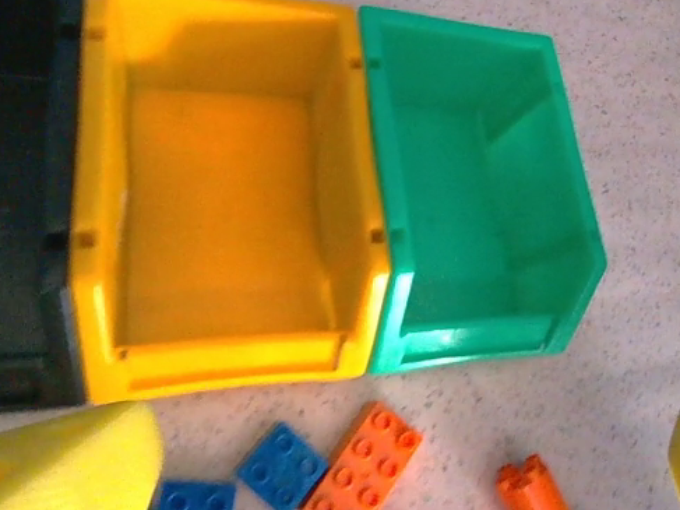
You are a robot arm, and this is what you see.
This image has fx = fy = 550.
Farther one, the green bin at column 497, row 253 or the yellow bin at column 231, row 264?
green bin

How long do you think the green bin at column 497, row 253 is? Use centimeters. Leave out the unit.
18.3

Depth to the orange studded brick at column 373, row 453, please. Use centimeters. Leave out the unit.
26.5

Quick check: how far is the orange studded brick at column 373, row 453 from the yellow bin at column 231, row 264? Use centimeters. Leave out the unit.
12.1

